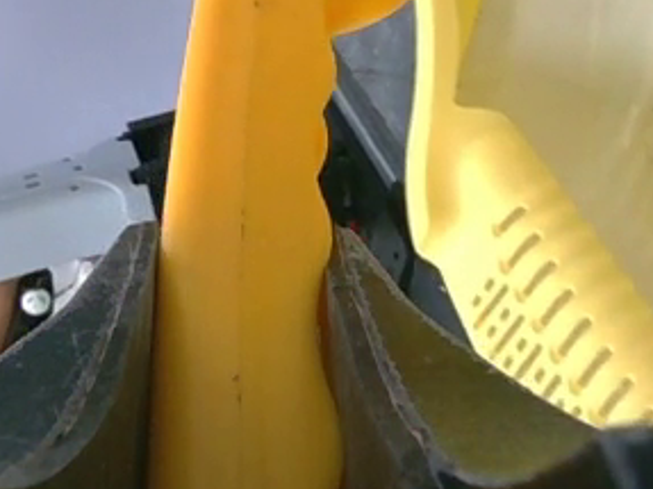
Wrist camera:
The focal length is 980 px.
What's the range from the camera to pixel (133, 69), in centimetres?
Estimated at 93.0cm.

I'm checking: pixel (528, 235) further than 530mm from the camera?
Nope

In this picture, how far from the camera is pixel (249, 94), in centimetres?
I'd say 13.7cm.

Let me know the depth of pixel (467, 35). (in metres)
About 0.355m.

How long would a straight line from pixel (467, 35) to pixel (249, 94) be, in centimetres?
It's about 23.3cm.

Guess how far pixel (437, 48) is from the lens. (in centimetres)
Estimated at 34.2cm.

